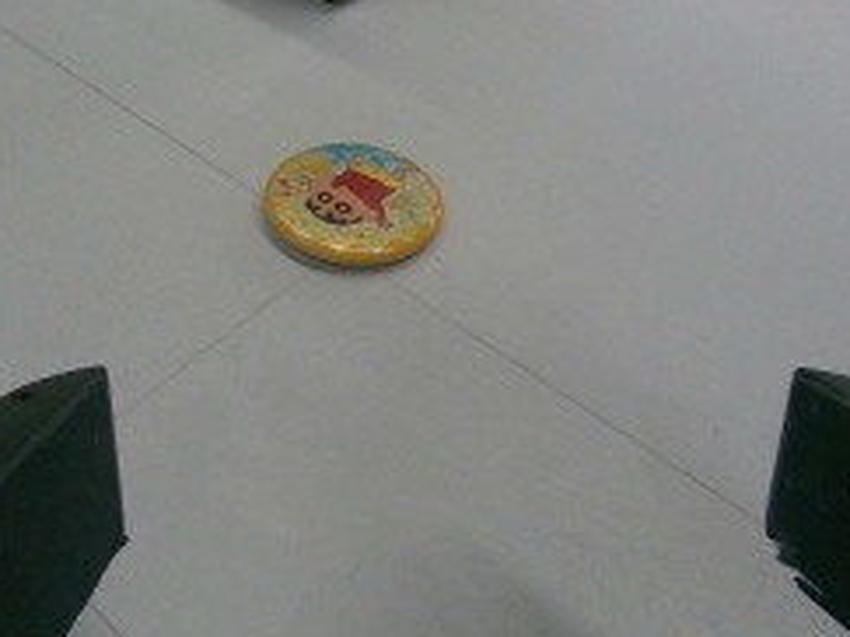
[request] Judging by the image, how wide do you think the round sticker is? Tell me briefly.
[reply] Close to 42 millimeters.
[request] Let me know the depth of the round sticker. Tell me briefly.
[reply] About 182 millimeters from the camera.
